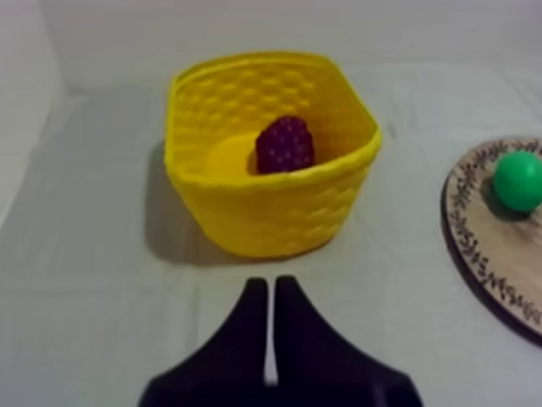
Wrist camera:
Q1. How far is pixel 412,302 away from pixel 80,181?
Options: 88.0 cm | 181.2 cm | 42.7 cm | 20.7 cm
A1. 42.7 cm

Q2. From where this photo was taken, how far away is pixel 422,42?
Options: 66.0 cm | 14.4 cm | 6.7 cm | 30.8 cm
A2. 66.0 cm

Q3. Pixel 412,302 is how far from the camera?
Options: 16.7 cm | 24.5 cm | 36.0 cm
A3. 36.0 cm

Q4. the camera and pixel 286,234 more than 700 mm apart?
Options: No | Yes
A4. No

